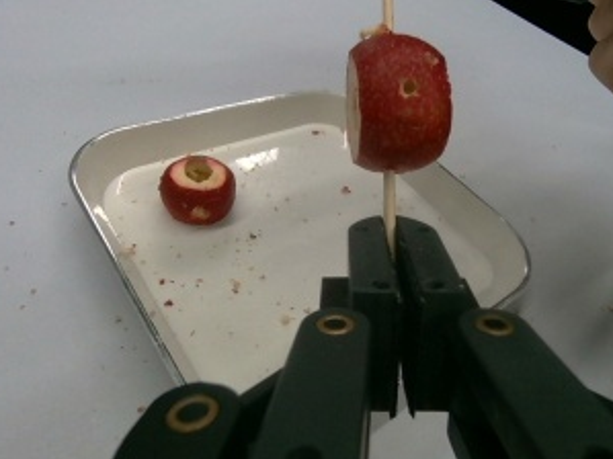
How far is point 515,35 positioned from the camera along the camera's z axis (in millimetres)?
422

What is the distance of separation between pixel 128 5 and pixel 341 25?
15.8cm

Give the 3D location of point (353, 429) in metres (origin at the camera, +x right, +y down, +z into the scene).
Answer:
(0.005, 0.023, 0.050)

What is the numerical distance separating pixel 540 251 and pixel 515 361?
0.584 feet

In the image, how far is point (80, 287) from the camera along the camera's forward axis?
0.531 ft

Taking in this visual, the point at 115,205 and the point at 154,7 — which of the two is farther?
the point at 154,7

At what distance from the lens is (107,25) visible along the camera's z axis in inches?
11.52

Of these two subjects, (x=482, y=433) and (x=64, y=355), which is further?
(x=64, y=355)

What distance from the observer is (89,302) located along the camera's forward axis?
15.9 cm

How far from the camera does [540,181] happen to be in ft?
0.839

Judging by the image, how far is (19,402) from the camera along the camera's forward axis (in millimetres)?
134

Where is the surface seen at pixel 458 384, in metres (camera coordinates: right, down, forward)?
(0.025, 0.025, 0.070)

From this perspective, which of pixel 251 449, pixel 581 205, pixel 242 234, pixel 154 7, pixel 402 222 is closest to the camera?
pixel 251 449

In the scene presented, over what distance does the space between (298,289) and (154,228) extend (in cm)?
6.2

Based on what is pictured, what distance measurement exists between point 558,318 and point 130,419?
170mm

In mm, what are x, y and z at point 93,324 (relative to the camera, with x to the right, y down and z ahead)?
(-70, 32, 153)

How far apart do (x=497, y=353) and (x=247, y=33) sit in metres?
0.310

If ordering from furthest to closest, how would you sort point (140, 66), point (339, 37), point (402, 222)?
point (339, 37)
point (140, 66)
point (402, 222)

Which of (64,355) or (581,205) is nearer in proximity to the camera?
(64,355)

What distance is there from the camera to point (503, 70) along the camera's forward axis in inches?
14.09

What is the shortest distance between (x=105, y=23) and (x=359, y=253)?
0.281 metres

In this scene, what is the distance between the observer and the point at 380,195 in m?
0.217

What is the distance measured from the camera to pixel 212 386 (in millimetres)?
62
